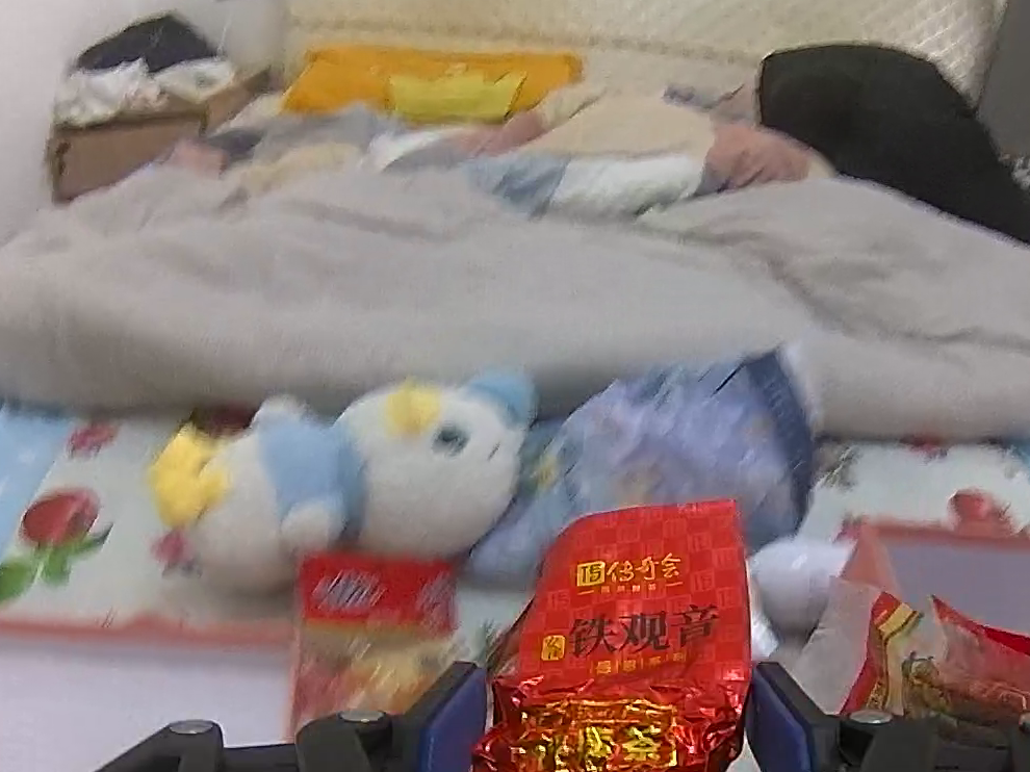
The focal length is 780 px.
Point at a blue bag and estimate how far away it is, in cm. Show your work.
Position in the image: (693, 449)
Edge pixels: (515, 496), (815, 443)
Apparent size = √((815 - 515)² + (496 - 443)²) = 305 px
Physical size ≈ 20.6 cm
Distance = focal length · physical size / apparent size = 780 · 20.6 / 305 = 52.7 cm
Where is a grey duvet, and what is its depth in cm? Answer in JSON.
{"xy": [464, 304], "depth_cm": 65.4}
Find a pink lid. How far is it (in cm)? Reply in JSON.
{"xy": [48, 710], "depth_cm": 36.2}
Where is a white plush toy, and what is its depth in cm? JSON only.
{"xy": [370, 481], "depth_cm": 46.0}
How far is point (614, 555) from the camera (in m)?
0.18
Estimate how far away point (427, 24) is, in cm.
154.2
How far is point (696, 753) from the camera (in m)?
0.13
